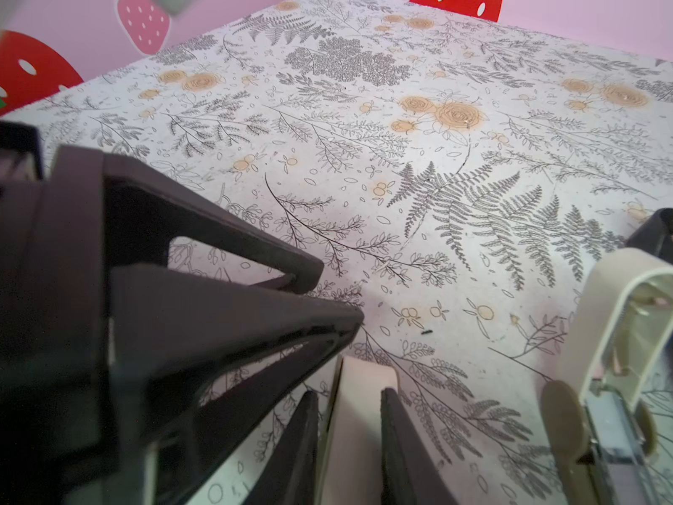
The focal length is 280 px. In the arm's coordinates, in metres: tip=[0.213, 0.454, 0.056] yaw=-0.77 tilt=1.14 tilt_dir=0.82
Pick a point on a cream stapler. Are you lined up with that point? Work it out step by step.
Cream stapler: at (365, 384)
Spot straight below the gripper: (345, 407)
Error right in the image ≈ 0.006 m
Error up in the image ≈ 0.008 m
Image right, in the arm's axes = (cos(yaw), sin(yaw)) = (cos(-0.77), sin(-0.77)) = (0.718, -0.696)
Image up, in the arm's axes = (-sin(yaw), cos(yaw)) = (0.696, 0.718)
Move = error right × image right + error up × image up = 0.006 × (0.718, -0.696) + 0.008 × (0.696, 0.718) = (0.010, 0.002) m
New position = tip + move = (0.213, 0.454) + (0.010, 0.002) = (0.223, 0.456) m
Length of the move = √(0.010² + 0.002²) = 0.010 m
Lined up (within 0.02 m)? 0.010 < 0.02, so yes
